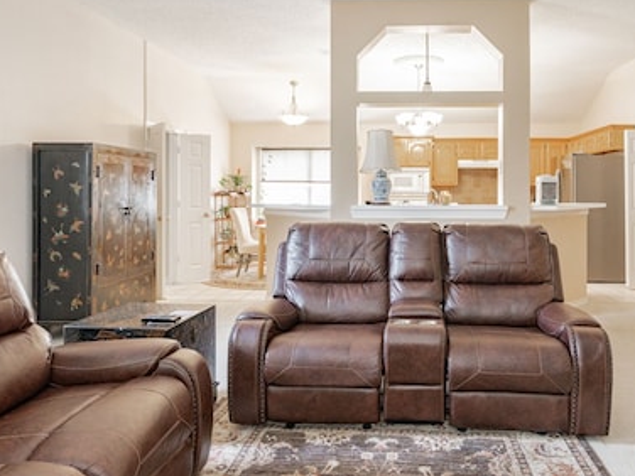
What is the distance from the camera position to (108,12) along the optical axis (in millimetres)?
5234

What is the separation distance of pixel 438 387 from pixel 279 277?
1.17 metres

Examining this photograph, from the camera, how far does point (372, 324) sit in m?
2.98

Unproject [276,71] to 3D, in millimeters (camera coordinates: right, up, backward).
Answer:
(-566, 2399, -7438)

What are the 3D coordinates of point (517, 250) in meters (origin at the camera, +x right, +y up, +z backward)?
(1.20, -0.08, -2.99)

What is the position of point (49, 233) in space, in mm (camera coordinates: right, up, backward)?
(-2127, 58, -4584)

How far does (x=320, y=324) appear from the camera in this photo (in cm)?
302

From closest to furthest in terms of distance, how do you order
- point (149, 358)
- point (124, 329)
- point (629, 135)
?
1. point (149, 358)
2. point (124, 329)
3. point (629, 135)

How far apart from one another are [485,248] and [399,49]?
3864mm

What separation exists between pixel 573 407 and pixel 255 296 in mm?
4435

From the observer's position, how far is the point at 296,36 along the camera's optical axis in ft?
18.6

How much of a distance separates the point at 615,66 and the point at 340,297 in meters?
5.96

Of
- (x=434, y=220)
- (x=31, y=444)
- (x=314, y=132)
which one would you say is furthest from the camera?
(x=314, y=132)

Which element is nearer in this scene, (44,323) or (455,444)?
(455,444)

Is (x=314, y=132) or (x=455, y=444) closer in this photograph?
(x=455, y=444)

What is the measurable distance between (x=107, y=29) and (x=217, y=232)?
377 cm

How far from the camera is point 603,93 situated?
24.1 ft

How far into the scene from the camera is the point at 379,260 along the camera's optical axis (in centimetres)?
314

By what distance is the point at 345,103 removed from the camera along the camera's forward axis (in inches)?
183

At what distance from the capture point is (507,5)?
14.1ft

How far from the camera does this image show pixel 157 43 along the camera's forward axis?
6.30 m

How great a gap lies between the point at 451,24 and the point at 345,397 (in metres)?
3.42

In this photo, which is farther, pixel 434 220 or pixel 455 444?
pixel 434 220
